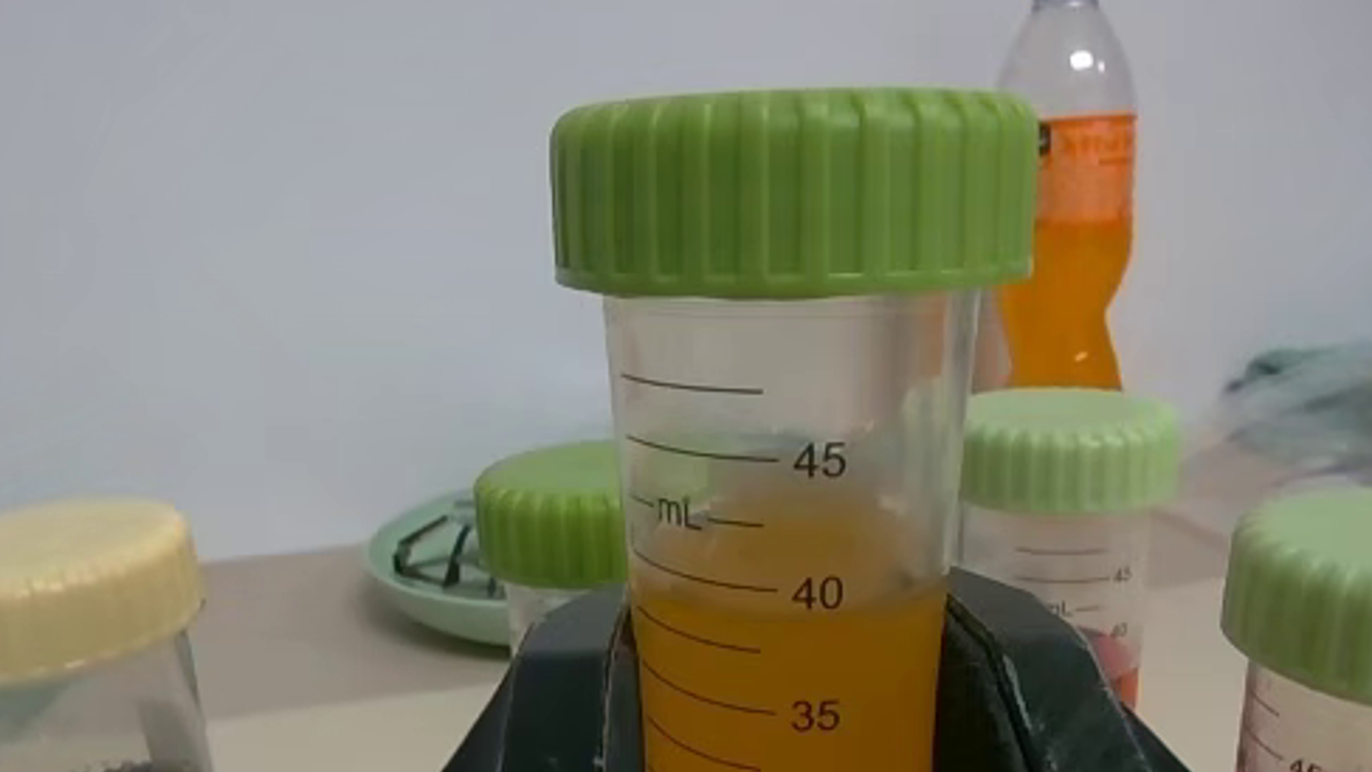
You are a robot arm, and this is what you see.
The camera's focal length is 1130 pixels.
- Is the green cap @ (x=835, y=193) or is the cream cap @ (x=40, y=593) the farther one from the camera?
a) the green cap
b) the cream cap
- b)
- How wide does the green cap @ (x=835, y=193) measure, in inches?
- 0.5 inches
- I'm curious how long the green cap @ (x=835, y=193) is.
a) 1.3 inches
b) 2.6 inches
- a)
